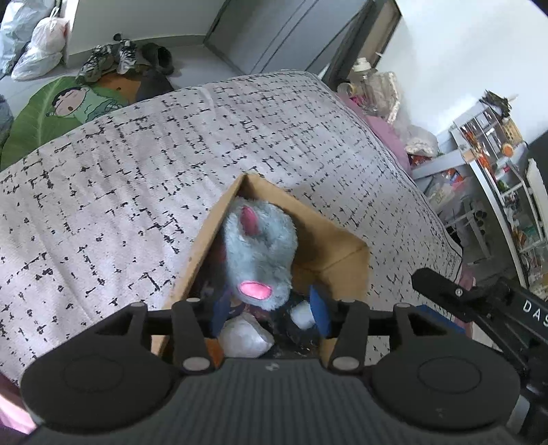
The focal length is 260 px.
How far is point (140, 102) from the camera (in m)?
0.288
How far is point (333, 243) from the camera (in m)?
0.262
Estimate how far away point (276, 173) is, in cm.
37.0
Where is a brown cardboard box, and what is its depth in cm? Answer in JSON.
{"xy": [332, 255], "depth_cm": 27.8}
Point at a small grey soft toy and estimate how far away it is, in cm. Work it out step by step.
Position in the image: (259, 233)
Edges: (225, 250), (293, 259)
Apparent size = √((293 − 225)² + (259 − 250)²) = 69 px
Physical size ≈ 5.6 cm
Distance = focal length × physical size / apparent size = 260 × 5.6 / 69 = 21.1 cm
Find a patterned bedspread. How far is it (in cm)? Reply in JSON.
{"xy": [103, 212], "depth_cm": 21.9}
